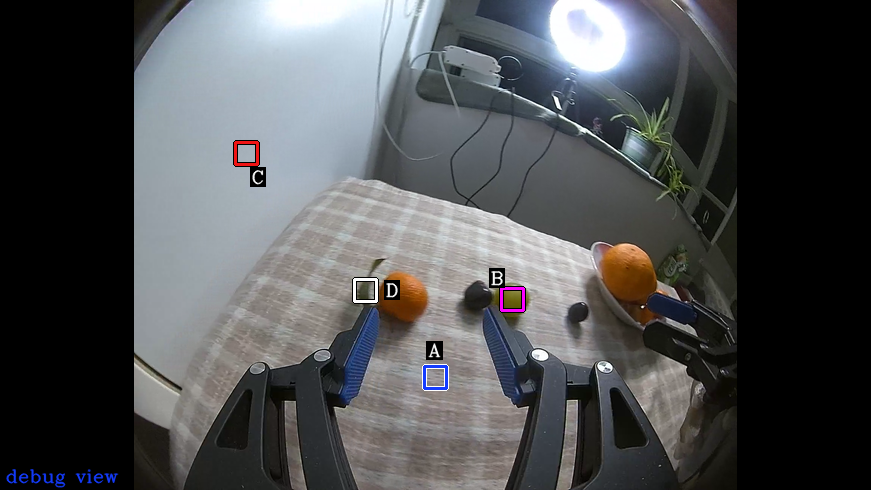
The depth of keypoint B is 18.6 cm.
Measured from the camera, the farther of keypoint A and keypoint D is keypoint D.
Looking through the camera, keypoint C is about 13.3 cm away.
